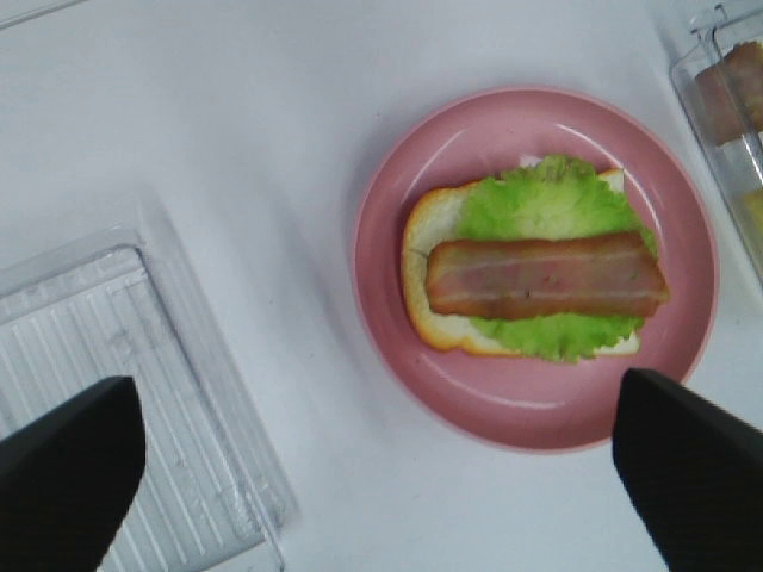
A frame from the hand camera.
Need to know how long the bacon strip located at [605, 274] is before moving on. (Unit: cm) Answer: Roughly 13.3cm at its longest.
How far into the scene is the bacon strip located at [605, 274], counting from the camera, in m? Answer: The bacon strip located at [605, 274] sits about 0.331m away.
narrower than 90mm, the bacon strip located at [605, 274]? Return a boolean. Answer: true
